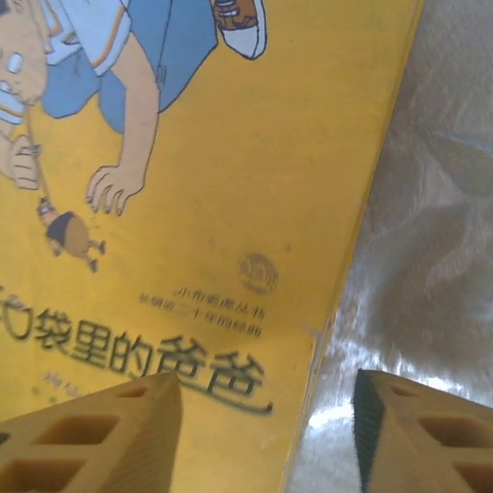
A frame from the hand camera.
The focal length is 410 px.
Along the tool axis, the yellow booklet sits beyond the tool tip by 0.02 m.
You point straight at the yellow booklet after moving 0.03 m left and 0.05 m up.
